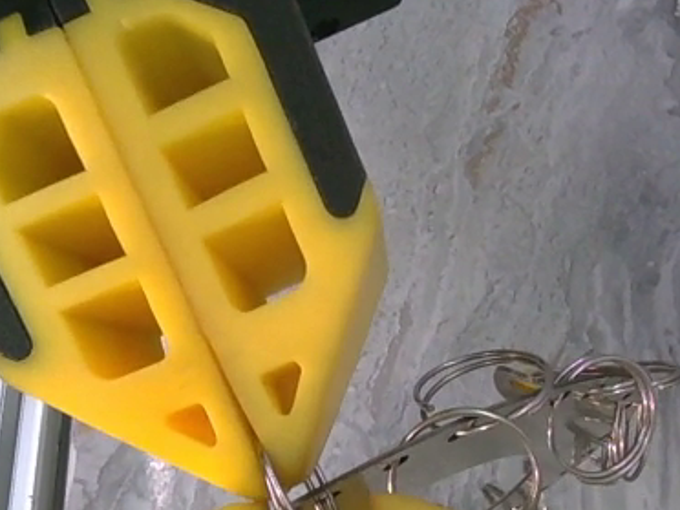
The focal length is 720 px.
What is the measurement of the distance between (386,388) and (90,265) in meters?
0.182

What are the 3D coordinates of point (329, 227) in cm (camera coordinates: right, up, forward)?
(-0.1, 0.3, 8.5)

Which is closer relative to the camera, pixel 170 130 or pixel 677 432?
pixel 170 130

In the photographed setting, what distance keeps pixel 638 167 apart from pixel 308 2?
20.5 centimetres

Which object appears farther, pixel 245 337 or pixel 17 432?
pixel 17 432

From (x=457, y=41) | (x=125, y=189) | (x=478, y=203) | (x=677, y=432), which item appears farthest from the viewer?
(x=457, y=41)

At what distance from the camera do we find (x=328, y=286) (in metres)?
0.086

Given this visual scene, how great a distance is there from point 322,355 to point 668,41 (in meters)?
0.296

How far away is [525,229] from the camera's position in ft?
0.937

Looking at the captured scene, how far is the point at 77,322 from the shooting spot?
87 mm

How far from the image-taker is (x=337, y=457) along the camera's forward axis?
253 millimetres

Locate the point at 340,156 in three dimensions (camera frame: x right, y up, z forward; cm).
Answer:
(0.0, 1.2, 8.5)

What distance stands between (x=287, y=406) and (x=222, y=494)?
0.178 m

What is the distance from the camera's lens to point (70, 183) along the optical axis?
8.3cm

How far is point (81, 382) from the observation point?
0.086m

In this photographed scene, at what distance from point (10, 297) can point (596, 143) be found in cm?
26.6

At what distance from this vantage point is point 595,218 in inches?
11.19

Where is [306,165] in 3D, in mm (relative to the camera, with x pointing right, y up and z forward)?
(-4, 11, 84)

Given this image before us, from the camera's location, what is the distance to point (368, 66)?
1.092 feet

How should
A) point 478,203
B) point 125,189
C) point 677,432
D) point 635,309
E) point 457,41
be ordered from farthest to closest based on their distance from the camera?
point 457,41 → point 478,203 → point 635,309 → point 677,432 → point 125,189

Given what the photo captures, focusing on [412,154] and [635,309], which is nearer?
[635,309]

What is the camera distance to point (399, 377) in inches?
10.37
